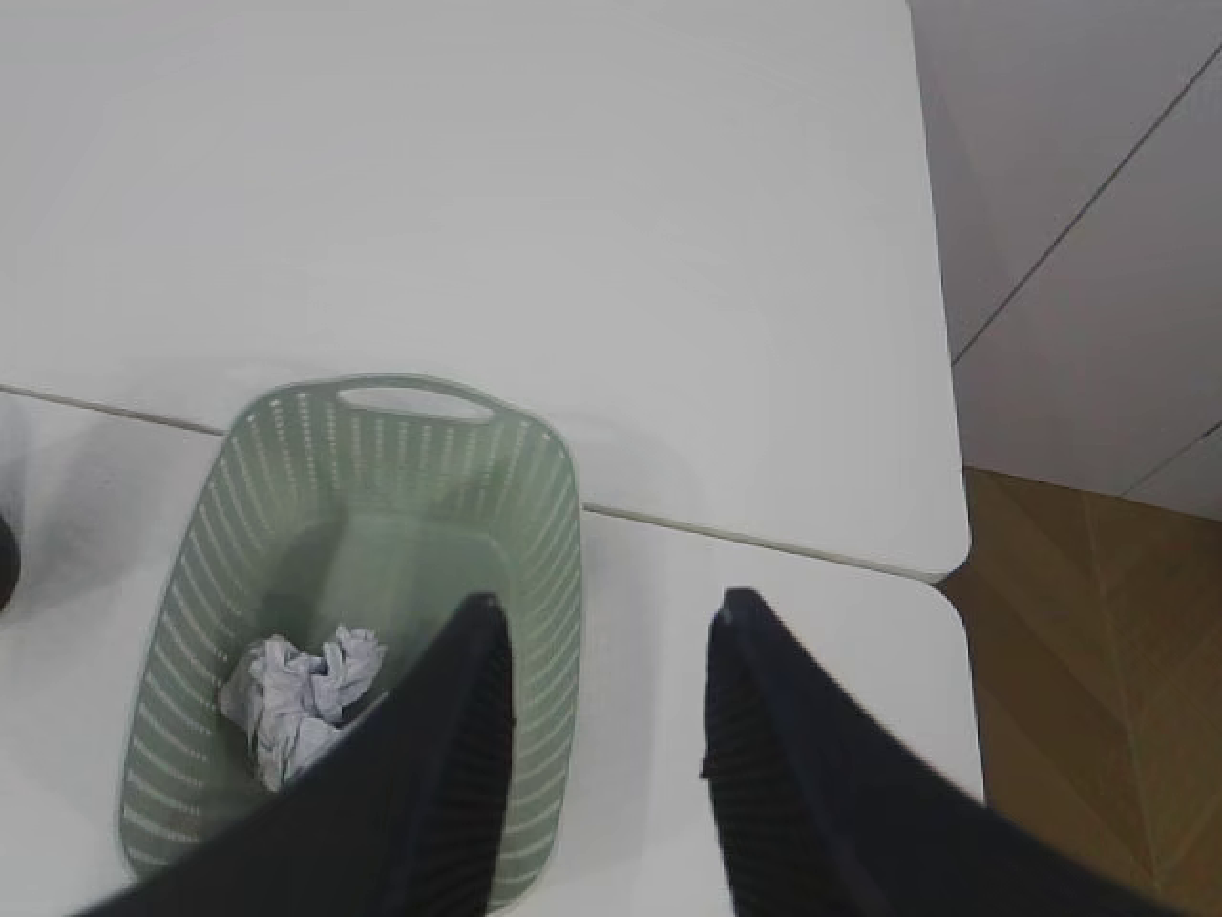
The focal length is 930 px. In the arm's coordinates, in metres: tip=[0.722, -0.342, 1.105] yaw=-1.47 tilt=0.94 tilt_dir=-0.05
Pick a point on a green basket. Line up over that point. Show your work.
Green basket: pixel (545, 554)
Spot straight below the gripper: (444, 846)
Error right in the picture ≈ 0.036 m
Error up in the picture ≈ 0.121 m
Picture right, in the arm's axes = (cos(yaw), sin(yaw)) = (cos(-1.47), sin(-1.47)) = (0.101, -0.995)
Picture up, in the arm's axes = (-sin(yaw), cos(yaw)) = (0.995, 0.101)
Move = error right × picture right + error up × picture up = 0.036 × (0.101, -0.995) + 0.121 × (0.995, 0.101) = (0.124, -0.024) m
Goal = tip + move = (0.722, -0.342) + (0.124, -0.024) = (0.846, -0.366) m
Length of the move = √(0.124² + (-0.024)²) = 0.126 m
Lined up before moving (within 0.02 m)? 0.126 ≥ 0.02, so no
